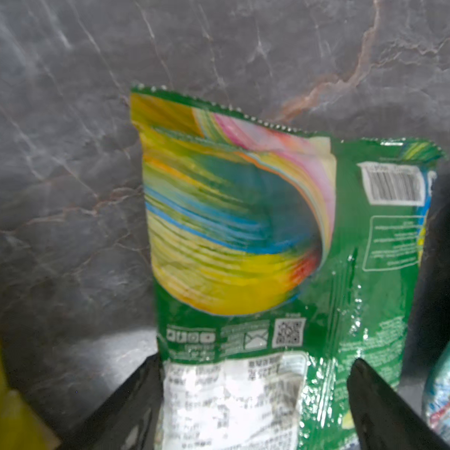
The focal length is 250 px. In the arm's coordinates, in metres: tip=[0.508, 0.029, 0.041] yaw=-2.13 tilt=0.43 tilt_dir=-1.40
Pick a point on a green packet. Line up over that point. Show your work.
Green packet: pixel (276, 325)
Spot straight below the gripper: (254, 368)
Gap right in the image ≈ 0.007 m
Gap up in the image ≈ 0.017 m
Image right, in the arm's axes = (cos(yaw), sin(yaw)) = (cos(-2.13), sin(-2.13)) = (-0.531, -0.848)
Image up, in the arm's axes = (-sin(yaw), cos(yaw)) = (0.848, -0.531)
Move = gap right × image right + gap up × image up = 0.007 × (-0.531, -0.848) + 0.017 × (0.848, -0.531) = (0.011, -0.015) m
Goal = tip + move = (0.508, 0.029) + (0.011, -0.015) = (0.519, 0.014) m
Distance to move = √(0.011² + (-0.015)²) = 0.019 m
Lined up already (within 0.02 m)? 0.019 < 0.02, so yes
